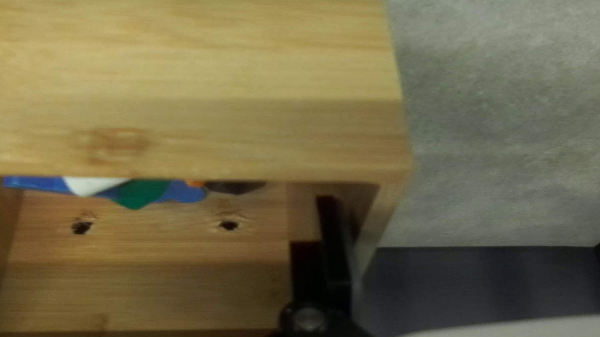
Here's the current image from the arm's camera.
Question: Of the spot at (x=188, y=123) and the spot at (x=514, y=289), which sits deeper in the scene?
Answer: The spot at (x=514, y=289).

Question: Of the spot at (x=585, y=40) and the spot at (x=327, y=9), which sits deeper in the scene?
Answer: The spot at (x=585, y=40).

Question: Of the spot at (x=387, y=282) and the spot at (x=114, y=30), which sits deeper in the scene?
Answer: The spot at (x=387, y=282).

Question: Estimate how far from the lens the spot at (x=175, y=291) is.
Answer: 10.5 in.

